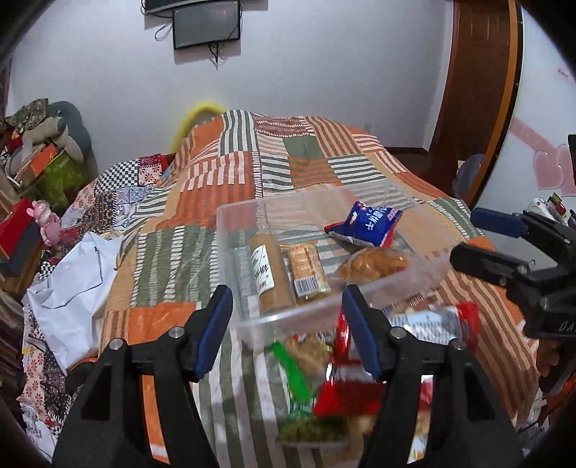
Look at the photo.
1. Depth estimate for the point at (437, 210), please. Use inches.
around 14 in
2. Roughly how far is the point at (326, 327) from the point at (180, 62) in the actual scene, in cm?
around 151 cm
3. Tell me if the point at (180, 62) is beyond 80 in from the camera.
no
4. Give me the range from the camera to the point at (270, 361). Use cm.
around 19 cm
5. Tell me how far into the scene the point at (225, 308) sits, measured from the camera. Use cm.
around 10 cm
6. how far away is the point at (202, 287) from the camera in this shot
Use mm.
around 254 mm
